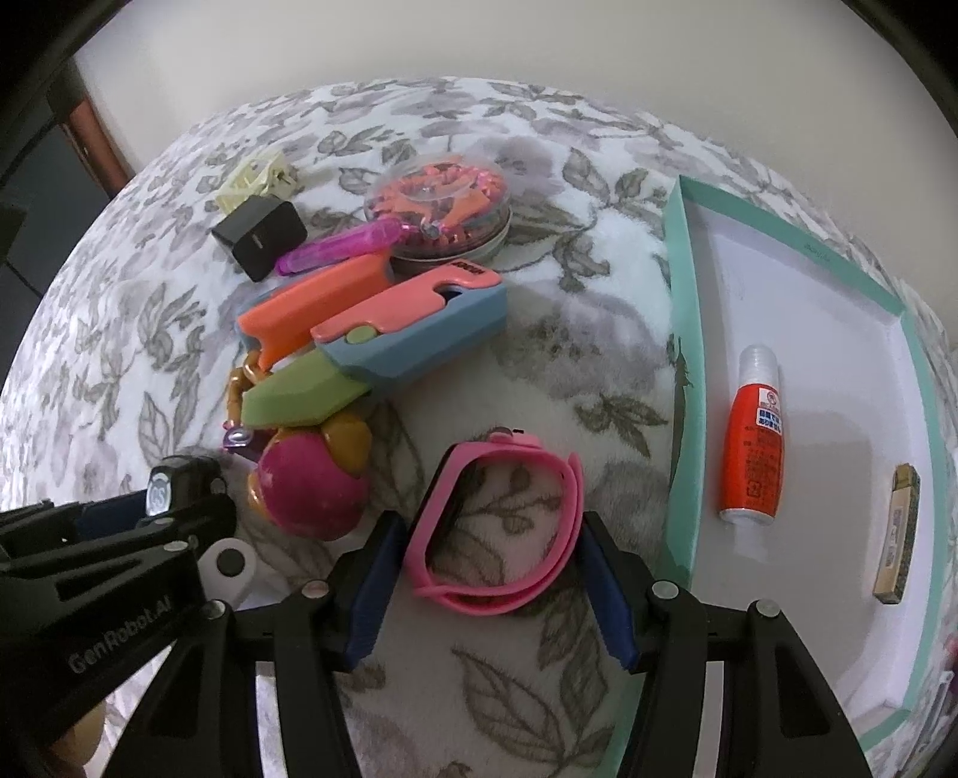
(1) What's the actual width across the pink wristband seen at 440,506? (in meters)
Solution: 0.049 meters
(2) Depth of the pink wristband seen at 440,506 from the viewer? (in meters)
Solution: 0.110 meters
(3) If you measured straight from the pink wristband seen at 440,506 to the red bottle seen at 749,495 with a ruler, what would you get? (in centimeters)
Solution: 10.4 centimeters
